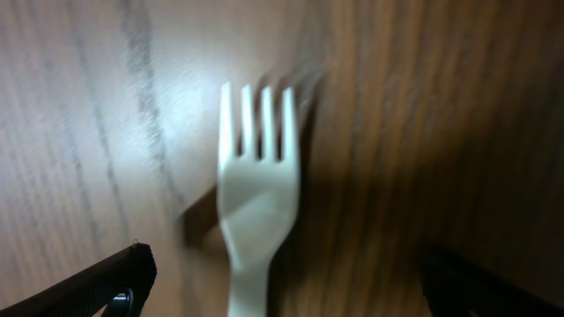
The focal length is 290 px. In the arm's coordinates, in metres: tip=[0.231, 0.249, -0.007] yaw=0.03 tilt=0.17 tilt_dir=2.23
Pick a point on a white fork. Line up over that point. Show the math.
White fork: at (257, 180)
Going straight down, the gripper lands at: (282, 251)
Gap right in the picture ≈ -0.009 m
Gap up in the picture ≈ 0.025 m
Picture right, in the arm's axes = (cos(yaw), sin(yaw)) = (cos(0.03), sin(0.03)) = (1.000, 0.030)
Picture up, in the arm's axes = (-sin(yaw), cos(yaw)) = (-0.030, 1.000)
Move = gap right × picture right + gap up × picture up = -0.009 × (1.000, 0.030) + 0.025 × (-0.030, 1.000) = (-0.010, 0.025) m
Goal = tip + move = (0.231, 0.249) + (-0.010, 0.025) = (0.221, 0.274) m
Distance to move = √((-0.010)² + 0.025²) = 0.027 m
Lined up to begin with (within 0.02 m)? 0.027 ≥ 0.02, so no
